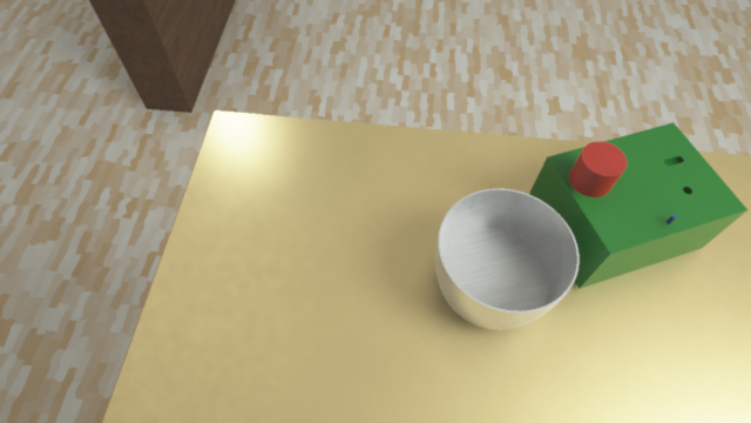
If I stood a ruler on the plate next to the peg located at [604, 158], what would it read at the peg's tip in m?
0.033
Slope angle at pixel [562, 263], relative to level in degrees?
85
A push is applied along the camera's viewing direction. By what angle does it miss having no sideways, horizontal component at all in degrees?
32
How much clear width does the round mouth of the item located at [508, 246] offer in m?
0.120
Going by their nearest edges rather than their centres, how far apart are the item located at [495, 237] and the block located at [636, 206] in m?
0.014
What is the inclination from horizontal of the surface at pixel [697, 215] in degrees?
0
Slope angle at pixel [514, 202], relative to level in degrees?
88
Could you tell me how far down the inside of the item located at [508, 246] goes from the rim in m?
0.060
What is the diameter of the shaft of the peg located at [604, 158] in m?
0.039
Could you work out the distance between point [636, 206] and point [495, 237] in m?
0.132
